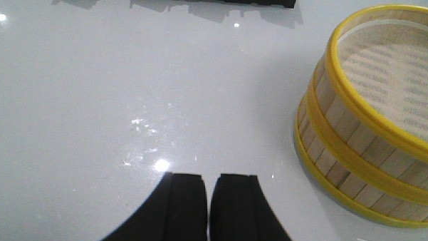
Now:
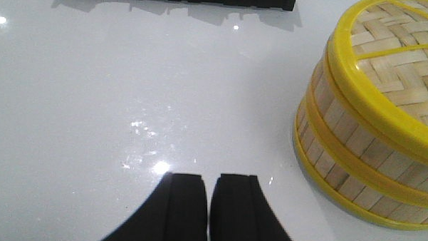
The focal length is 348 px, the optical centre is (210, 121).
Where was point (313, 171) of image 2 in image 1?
[314, 169]
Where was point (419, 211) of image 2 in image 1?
[420, 209]
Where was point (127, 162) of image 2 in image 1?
[127, 159]
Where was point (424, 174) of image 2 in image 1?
[426, 172]
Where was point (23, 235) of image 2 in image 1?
[24, 233]
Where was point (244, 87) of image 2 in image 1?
[245, 84]
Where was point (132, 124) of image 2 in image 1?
[132, 121]
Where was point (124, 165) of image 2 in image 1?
[124, 162]
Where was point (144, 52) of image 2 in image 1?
[145, 49]
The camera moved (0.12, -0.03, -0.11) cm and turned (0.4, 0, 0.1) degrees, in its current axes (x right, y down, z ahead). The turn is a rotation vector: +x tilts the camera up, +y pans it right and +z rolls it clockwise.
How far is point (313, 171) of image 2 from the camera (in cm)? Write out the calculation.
Match in image 1: (314, 169)
Lens distortion: small
Without the rotation = (314, 169) rotated by (-0.4, 0, -0.1) degrees = (314, 171)
Parallax in x = 314 − 313 = 1 px, too small to triangulate
Depth by eye ≈ 39.7 cm
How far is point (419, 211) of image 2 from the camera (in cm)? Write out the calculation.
Match in image 1: (420, 209)
Lens distortion: small
Without the rotation = (420, 209) rotated by (-0.4, 0, -0.1) degrees = (421, 211)
Parallax in x = 421 − 419 = 2 px, too small to triangulate
Depth by eye ≈ 34.2 cm
